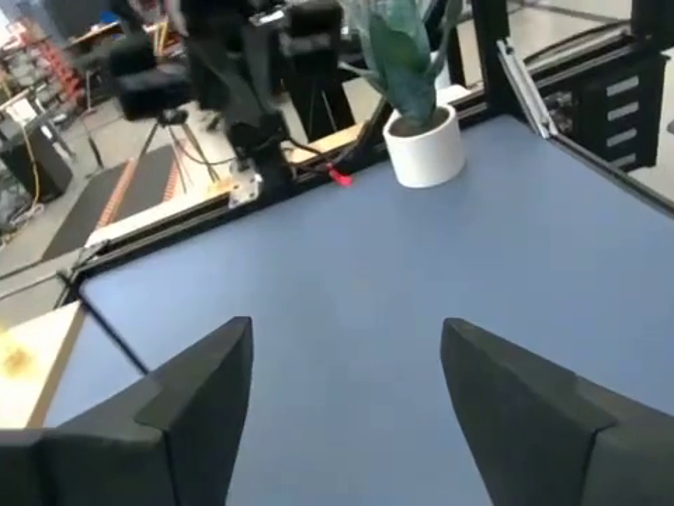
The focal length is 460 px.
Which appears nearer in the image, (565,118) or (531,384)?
(531,384)

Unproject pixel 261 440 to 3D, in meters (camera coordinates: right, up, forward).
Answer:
(-0.064, -0.160, 0.382)

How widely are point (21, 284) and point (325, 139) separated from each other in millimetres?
2721

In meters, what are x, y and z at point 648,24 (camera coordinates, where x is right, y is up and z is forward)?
(0.429, 0.315, 0.655)

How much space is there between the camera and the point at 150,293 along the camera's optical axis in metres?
0.624

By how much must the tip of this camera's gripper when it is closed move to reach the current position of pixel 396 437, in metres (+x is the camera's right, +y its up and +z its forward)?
(0.042, -0.121, 0.239)

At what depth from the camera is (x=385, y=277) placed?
49.5cm

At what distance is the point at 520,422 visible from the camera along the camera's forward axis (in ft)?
0.248

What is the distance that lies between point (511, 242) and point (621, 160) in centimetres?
43.2

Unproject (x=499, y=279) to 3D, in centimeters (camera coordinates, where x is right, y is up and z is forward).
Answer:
(15.3, -2.5, 44.2)

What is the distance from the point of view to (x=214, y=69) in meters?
0.329

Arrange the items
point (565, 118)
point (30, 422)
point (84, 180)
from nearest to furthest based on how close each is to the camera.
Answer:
point (30, 422)
point (565, 118)
point (84, 180)

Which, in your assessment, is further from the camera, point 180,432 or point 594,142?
point 594,142

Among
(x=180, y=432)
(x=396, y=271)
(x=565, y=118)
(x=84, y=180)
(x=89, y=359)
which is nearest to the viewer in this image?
(x=180, y=432)

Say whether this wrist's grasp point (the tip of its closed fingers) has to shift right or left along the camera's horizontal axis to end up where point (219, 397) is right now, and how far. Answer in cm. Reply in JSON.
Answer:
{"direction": "left", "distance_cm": 2.3}

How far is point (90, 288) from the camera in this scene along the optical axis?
0.691 metres

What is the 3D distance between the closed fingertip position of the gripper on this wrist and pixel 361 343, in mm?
331

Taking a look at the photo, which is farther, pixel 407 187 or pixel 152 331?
pixel 407 187

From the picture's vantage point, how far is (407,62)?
51.0 cm

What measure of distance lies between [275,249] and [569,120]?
0.496 m

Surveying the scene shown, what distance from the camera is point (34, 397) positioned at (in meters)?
0.290

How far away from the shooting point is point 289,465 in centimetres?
35.6

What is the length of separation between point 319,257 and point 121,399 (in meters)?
0.497

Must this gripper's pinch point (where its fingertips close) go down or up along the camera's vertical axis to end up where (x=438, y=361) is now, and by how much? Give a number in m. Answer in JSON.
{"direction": "down", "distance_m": 0.072}

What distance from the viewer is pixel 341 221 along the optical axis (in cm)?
60.6

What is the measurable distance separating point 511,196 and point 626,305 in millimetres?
194

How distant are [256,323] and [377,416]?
0.625 ft
